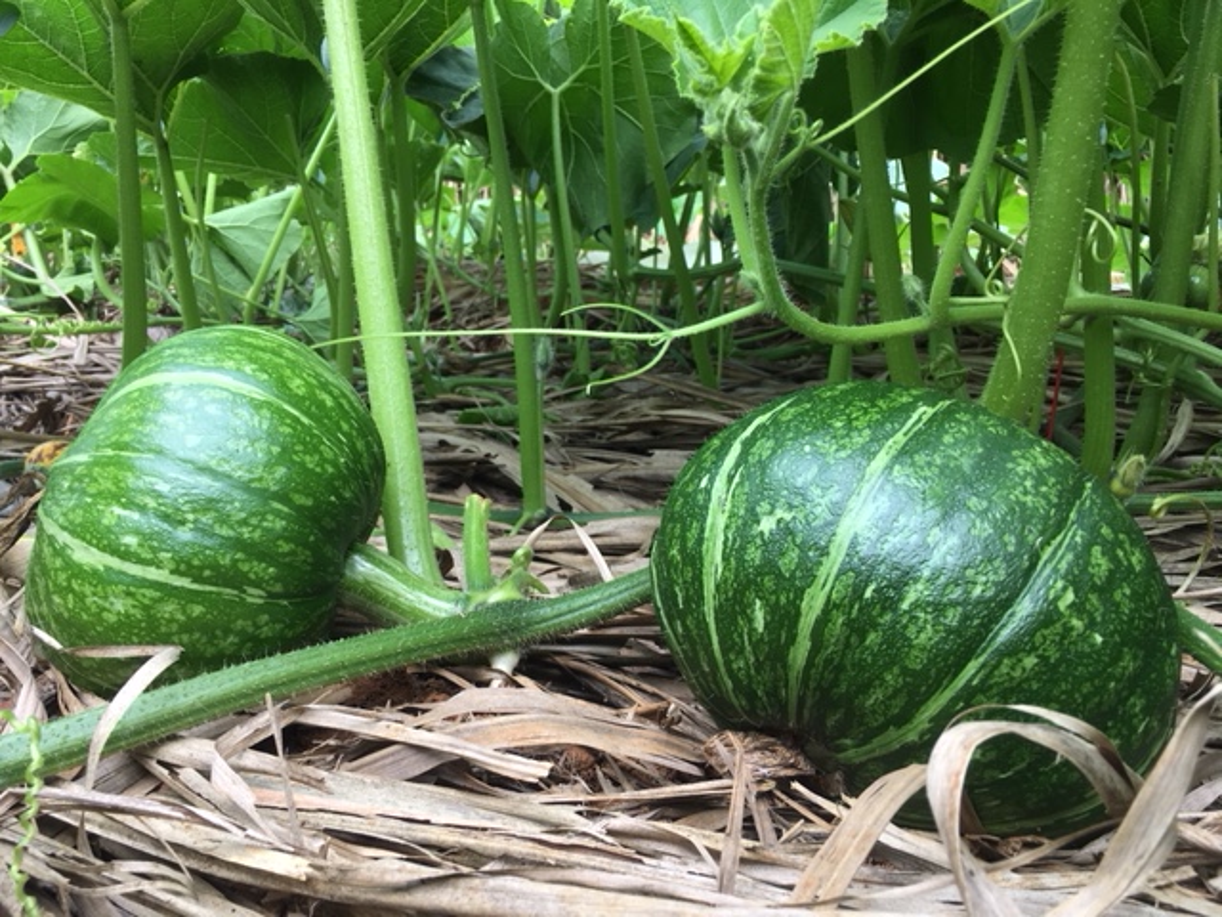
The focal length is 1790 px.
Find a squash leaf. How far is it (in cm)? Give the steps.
Location: (249, 117)
Edge pixels: (170, 140), (329, 94)
Size in pixels = sqrt((329 - 170)^2 + (140 - 94)^2) = 166 px
True size ≈ 9.4 cm
Distance = focal length * true size / size in pixels = 1790 * 9.4 / 166 = 101.4 cm
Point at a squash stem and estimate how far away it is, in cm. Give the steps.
Location: (394, 591)
Edge pixels: (344, 574), (461, 612)
Size in pixels = sqrt((461 - 344)^2 + (612 - 574)^2) = 123 px
True size ≈ 4.9 cm
Distance = focal length * true size / size in pixels = 1790 * 4.9 / 123 = 71.3 cm
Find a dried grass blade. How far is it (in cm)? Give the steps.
Location: (856, 835)
Edge pixels: (802, 902), (915, 765)
Size in pixels = sqrt((915 - 802)^2 + (902 - 765)^2) = 178 px
True size ≈ 5.6 cm
Distance = focal length * true size / size in pixels = 1790 * 5.6 / 178 = 56.3 cm
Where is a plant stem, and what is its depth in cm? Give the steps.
Location: (667, 205)
Edge pixels: (625, 29), (705, 384)
Size in pixels = sqrt((705 - 625)^2 + (384 - 29)^2) = 364 px
True size ≈ 21.6 cm
Distance = focal length * true size / size in pixels = 1790 * 21.6 / 364 = 106.2 cm
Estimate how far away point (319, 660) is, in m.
0.658
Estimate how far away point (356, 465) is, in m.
0.716
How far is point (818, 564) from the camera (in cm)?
61.9
